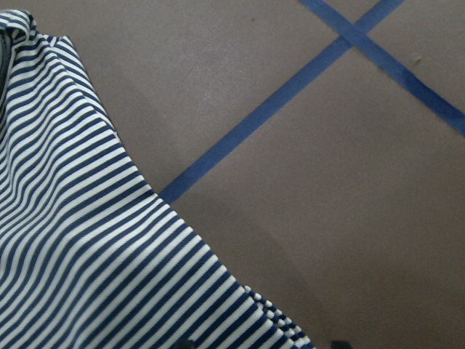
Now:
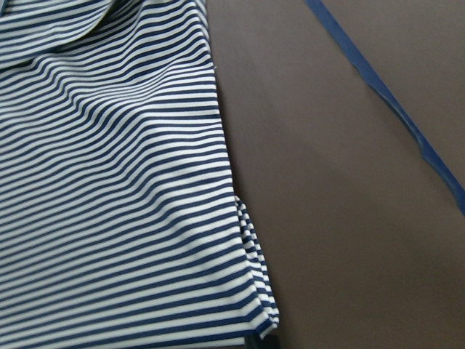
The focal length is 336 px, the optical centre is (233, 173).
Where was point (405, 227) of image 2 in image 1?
out of view
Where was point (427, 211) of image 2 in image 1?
out of view
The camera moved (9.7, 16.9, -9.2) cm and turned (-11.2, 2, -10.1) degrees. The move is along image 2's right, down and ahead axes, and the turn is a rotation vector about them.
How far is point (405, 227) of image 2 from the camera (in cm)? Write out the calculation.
Same point in image 1: out of view, so can't triangulate
Depth ≈ 23.9 cm
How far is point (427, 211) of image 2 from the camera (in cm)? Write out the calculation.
Same point in image 1: out of view, so can't triangulate
Depth ≈ 23.8 cm
